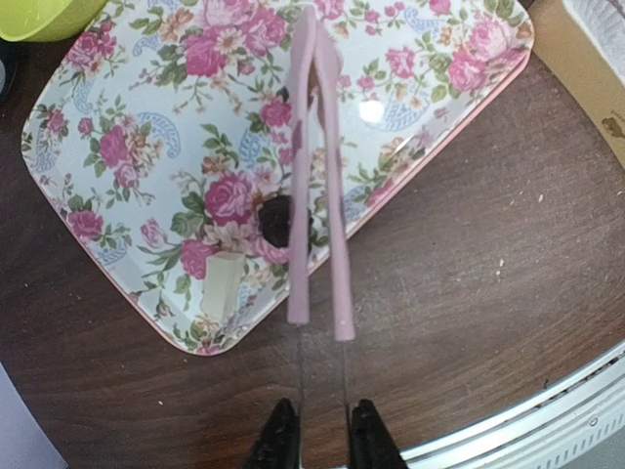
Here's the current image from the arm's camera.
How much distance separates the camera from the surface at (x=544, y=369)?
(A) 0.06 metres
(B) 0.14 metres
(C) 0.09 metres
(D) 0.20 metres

(D)

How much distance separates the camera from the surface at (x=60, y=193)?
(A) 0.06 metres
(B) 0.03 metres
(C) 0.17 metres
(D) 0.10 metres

(C)

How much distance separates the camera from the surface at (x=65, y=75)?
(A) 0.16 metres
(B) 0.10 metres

(A)

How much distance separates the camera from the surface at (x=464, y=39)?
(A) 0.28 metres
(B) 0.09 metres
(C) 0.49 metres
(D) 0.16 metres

(D)

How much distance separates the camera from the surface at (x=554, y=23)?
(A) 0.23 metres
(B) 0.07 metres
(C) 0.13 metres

(C)

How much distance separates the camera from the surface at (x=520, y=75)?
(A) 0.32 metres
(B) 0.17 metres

(B)

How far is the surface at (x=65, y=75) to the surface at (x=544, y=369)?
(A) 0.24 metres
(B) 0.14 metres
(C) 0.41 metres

(C)

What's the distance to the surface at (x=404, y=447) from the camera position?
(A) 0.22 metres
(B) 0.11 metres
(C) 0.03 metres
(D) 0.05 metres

(A)

